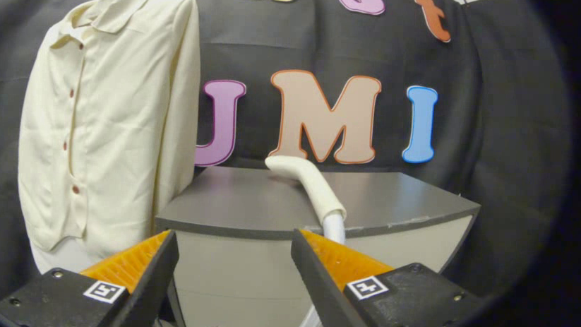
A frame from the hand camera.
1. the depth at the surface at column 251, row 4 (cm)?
55.9 centimetres, roughly.
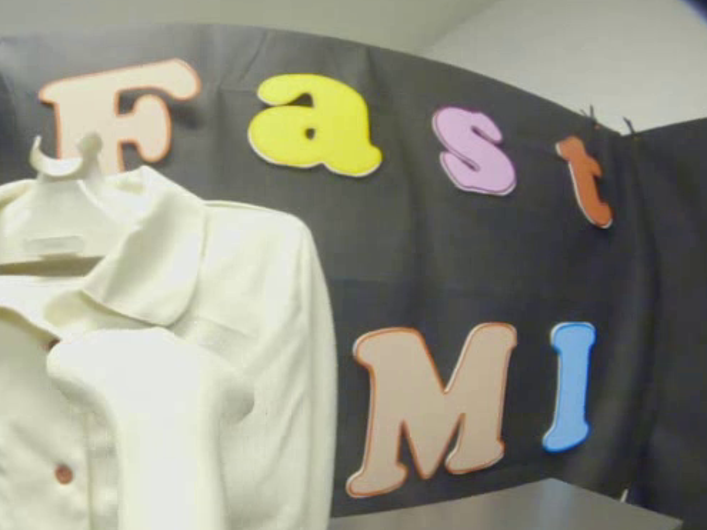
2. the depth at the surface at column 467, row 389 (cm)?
79.0 centimetres, roughly.
